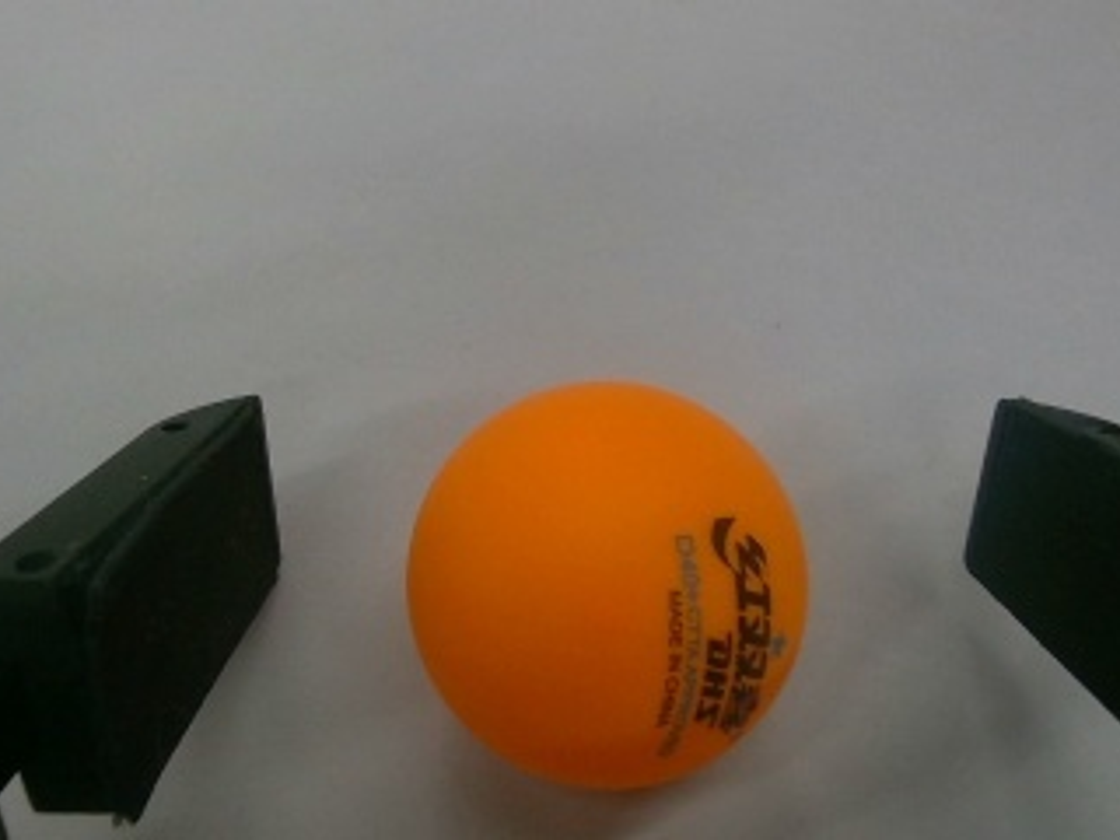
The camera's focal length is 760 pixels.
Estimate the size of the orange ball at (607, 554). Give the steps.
Physical span ≈ 3.7 cm
Edges: (607, 383), (607, 785)
Apparent span = 785 − 383 = 402 px
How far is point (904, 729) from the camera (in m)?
0.093
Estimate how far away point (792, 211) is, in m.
0.130
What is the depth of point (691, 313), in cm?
12.0
